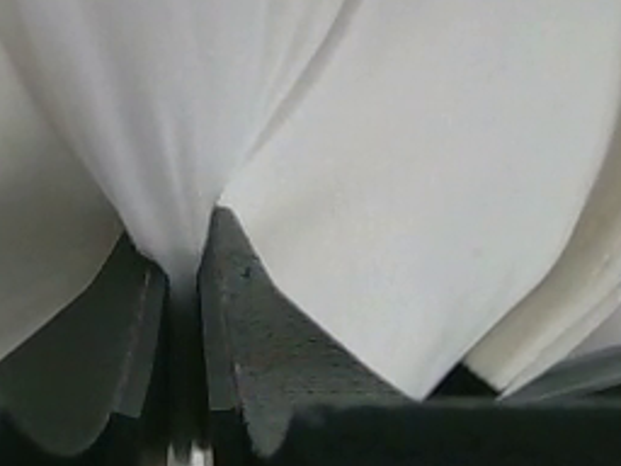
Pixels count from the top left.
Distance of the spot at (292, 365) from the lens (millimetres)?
Around 86 millimetres.
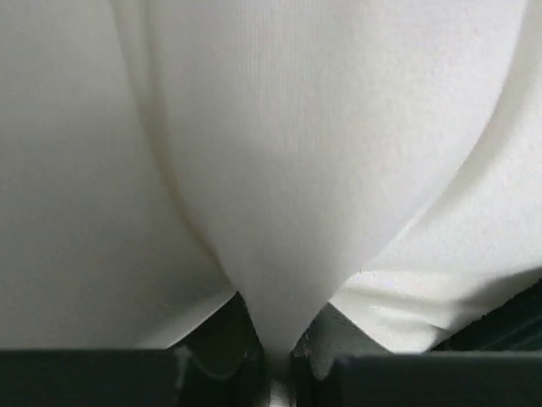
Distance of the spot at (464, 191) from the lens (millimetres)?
Around 155 millimetres.
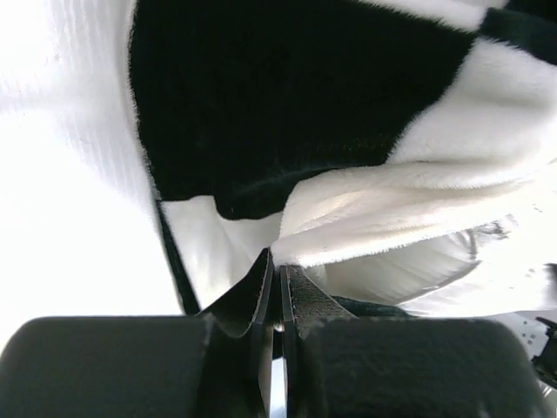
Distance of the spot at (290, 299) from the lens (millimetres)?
Around 88 millimetres.
